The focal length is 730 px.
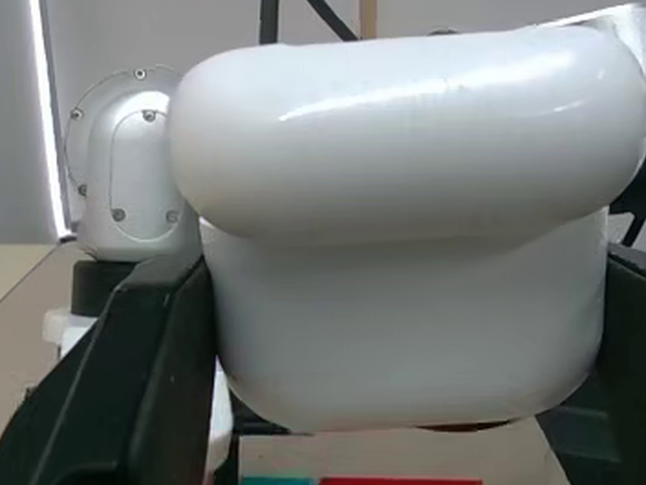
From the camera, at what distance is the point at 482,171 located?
0.242 feet

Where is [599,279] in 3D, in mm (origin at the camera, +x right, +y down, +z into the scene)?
(34, 5, 88)

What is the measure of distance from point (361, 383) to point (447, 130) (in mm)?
36

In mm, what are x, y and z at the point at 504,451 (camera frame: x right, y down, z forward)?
(100, 115, 396)

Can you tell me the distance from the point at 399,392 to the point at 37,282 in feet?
2.124

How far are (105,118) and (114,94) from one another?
0.48 inches

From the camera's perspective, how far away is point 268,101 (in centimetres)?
7.5

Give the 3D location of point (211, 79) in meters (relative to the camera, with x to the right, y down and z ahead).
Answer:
(-0.012, -0.018, 0.077)

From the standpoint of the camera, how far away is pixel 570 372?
9.0 cm

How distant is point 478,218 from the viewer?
7.8 centimetres

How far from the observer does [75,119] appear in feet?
0.948

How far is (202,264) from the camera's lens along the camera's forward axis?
9.3 centimetres

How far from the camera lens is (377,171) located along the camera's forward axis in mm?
74

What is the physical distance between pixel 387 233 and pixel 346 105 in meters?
0.015

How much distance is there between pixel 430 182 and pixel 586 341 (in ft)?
0.106

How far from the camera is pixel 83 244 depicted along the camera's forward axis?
286 millimetres

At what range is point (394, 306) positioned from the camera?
3.50 inches
